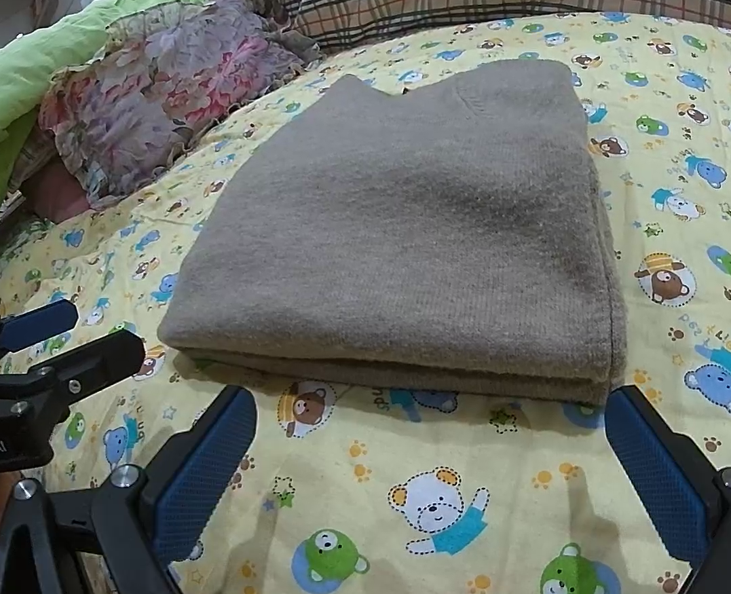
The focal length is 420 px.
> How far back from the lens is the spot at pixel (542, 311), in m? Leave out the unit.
0.135
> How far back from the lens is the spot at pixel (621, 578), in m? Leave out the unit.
0.091
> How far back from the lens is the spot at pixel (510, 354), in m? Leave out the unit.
0.131
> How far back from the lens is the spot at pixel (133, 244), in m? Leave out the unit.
0.394
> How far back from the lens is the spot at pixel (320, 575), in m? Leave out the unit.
0.125
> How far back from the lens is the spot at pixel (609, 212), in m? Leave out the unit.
0.205
